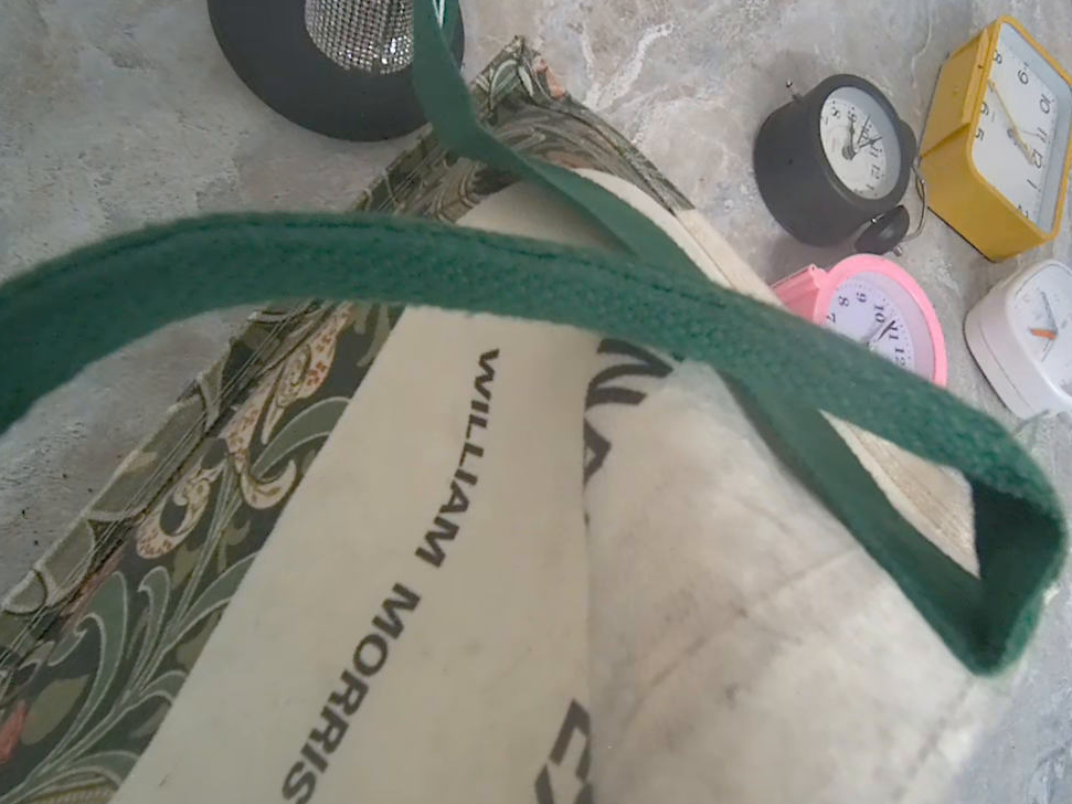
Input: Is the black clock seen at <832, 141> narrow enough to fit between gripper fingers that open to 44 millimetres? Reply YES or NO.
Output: NO.
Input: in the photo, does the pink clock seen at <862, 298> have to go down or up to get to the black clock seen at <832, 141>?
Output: Up.
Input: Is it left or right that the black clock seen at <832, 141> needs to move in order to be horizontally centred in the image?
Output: Left.
